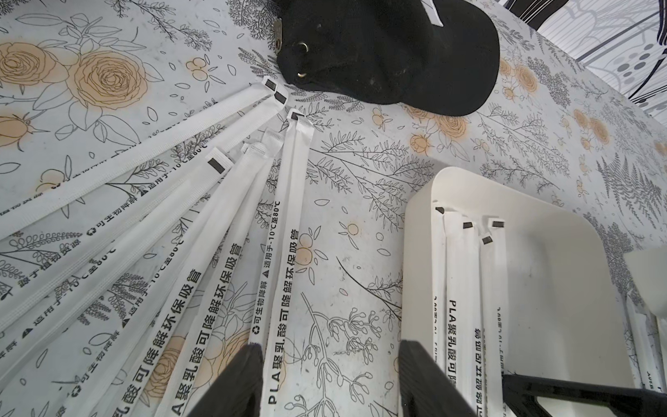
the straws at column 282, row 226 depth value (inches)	7
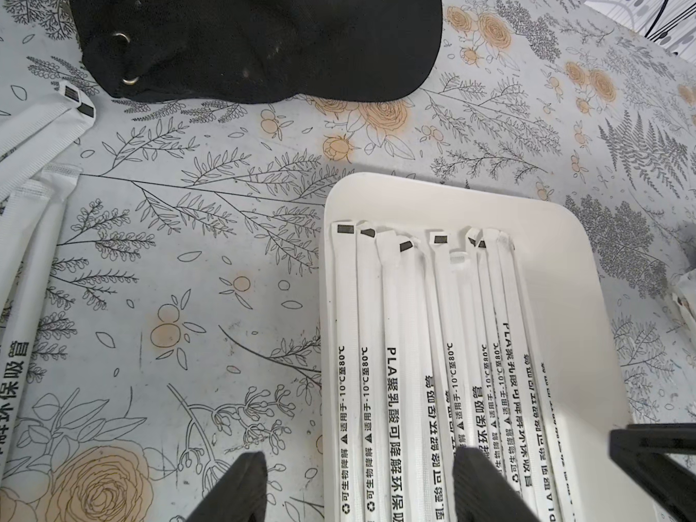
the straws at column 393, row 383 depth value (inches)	7
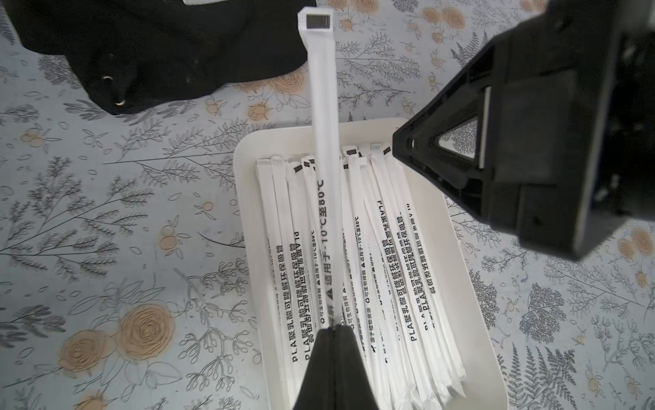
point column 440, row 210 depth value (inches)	9
